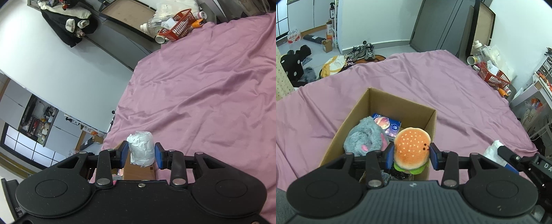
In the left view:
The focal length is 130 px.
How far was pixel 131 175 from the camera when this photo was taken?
23.2 cm

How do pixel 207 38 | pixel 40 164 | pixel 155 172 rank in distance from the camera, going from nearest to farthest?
1. pixel 155 172
2. pixel 207 38
3. pixel 40 164

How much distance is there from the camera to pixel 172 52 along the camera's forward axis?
0.460 meters

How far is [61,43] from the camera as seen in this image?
110.4 centimetres

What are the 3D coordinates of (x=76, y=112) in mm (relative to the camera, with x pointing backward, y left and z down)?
(-1305, 722, -8)

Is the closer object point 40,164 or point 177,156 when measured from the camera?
point 177,156

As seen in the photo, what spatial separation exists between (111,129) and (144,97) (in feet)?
0.735

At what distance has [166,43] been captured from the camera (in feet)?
2.177

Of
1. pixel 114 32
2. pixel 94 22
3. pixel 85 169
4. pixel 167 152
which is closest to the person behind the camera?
pixel 85 169

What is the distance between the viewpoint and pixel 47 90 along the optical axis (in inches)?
43.05

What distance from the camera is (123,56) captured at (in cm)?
148.1

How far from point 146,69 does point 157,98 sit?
8.65 inches

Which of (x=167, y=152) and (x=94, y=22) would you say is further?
(x=94, y=22)

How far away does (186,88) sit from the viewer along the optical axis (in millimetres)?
332

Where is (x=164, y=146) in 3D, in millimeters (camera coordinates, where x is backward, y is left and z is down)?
(-303, -55, 80)

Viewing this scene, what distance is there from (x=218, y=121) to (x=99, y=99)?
55.16 inches

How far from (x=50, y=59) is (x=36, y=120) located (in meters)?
1.781

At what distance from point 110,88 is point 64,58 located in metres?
0.685

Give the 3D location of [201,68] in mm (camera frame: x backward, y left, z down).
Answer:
(-311, -164, -125)

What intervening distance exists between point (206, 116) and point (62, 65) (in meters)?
1.474

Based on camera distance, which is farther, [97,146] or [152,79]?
[97,146]

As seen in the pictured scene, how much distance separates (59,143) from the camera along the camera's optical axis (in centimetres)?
209.2

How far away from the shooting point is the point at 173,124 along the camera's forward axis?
310mm
